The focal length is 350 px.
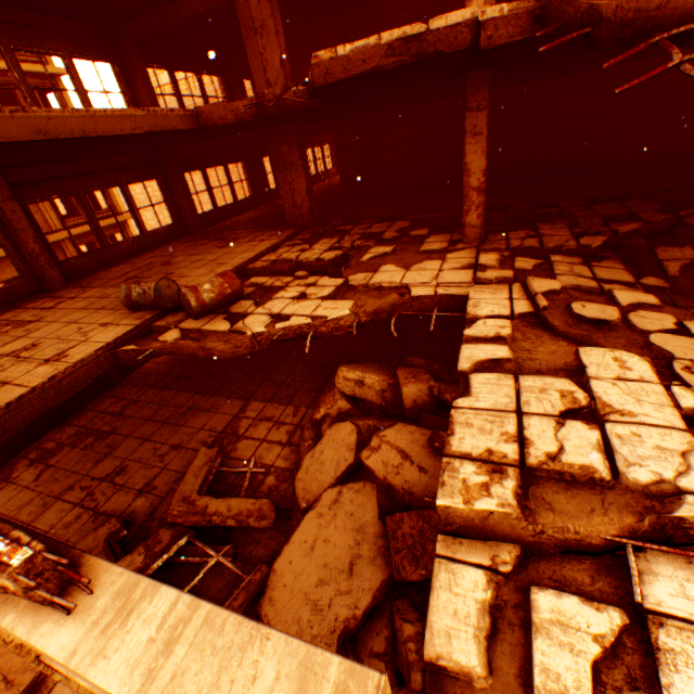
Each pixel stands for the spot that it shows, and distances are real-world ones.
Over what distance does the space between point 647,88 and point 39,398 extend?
16327 millimetres

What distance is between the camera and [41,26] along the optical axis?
8133 millimetres

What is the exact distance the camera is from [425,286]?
5434mm

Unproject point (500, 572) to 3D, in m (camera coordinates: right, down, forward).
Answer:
(0.96, 1.41, 2.18)

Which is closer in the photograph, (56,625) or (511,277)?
(56,625)

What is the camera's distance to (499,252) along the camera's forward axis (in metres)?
6.02

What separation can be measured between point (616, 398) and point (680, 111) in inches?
510

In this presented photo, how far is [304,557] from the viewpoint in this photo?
4.69 m

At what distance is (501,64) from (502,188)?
647 cm

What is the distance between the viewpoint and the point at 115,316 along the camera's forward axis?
6297mm

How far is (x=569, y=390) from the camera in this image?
2998mm

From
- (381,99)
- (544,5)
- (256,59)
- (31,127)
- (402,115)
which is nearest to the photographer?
(544,5)

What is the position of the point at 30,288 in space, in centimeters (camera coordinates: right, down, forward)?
(-756, -139, 830)

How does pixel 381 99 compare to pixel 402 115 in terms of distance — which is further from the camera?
pixel 402 115

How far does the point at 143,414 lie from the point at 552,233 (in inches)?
395

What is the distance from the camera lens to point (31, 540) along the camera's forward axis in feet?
6.48

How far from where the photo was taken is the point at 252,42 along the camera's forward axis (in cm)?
866

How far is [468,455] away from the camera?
2.62m

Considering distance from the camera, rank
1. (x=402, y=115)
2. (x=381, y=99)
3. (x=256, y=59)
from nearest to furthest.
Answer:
(x=381, y=99)
(x=256, y=59)
(x=402, y=115)

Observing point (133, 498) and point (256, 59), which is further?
point (256, 59)

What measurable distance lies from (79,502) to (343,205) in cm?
1146

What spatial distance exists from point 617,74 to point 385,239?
9.25 metres

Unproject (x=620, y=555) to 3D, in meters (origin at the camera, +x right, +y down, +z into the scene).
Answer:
(1.69, 1.29, 2.14)
